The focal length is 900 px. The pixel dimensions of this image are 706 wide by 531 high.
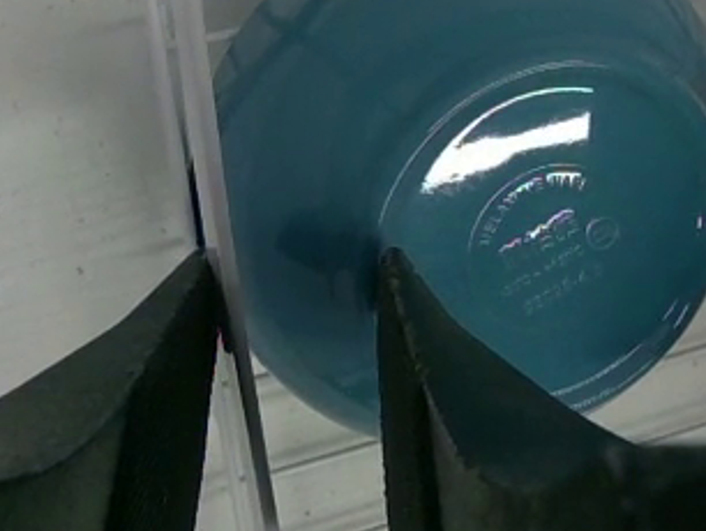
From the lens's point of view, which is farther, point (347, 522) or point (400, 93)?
point (347, 522)

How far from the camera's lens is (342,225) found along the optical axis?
0.152 m

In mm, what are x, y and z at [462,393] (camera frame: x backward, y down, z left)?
(-91, 12, -11)

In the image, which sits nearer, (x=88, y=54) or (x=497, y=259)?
(x=497, y=259)

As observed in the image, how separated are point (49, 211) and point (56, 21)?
4.7 centimetres

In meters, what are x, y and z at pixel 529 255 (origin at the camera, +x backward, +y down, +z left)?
(-0.157, -0.002, -0.030)

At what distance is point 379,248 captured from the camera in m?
0.151

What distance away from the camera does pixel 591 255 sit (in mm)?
161

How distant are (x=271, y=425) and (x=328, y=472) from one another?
27 millimetres

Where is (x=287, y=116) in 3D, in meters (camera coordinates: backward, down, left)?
(-0.155, -0.026, 0.011)

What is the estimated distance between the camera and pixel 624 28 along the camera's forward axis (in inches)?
5.94

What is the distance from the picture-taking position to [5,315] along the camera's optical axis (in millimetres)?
231

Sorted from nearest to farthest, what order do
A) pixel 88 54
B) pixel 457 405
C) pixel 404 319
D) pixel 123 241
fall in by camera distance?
pixel 457 405 < pixel 404 319 < pixel 88 54 < pixel 123 241

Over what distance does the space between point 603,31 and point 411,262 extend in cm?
5.1

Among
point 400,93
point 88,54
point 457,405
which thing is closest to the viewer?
point 457,405

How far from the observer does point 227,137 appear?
16.2 cm

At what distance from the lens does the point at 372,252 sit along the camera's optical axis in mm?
152

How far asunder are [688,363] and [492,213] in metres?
0.188

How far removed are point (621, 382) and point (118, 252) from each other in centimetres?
12.9

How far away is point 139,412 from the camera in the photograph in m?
0.089

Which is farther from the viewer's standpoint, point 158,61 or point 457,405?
point 158,61

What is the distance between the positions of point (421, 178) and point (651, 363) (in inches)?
2.47

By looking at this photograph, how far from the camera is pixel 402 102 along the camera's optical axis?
0.147 meters
